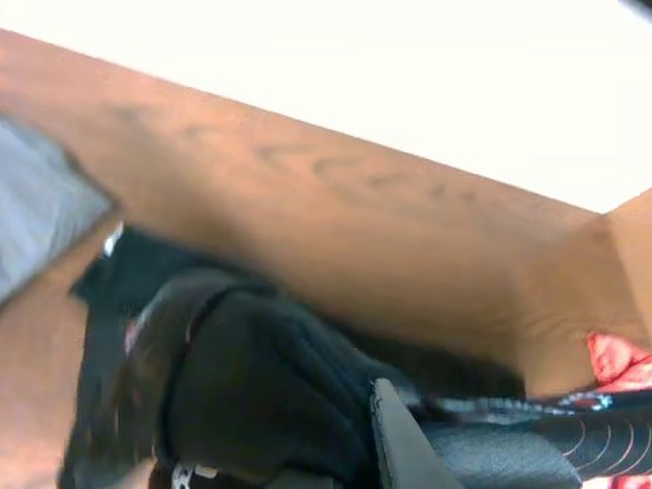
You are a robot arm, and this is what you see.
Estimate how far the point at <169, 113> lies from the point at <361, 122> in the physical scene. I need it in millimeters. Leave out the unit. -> 311
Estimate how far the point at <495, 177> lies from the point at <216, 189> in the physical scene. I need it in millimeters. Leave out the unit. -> 587
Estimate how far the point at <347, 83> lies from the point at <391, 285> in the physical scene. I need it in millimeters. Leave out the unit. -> 324
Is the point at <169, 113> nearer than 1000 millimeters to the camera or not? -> yes
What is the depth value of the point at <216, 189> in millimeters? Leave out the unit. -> 627
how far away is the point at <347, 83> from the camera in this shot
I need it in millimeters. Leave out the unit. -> 690
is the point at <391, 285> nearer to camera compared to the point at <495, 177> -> yes
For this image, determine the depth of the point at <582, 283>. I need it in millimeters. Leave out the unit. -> 892
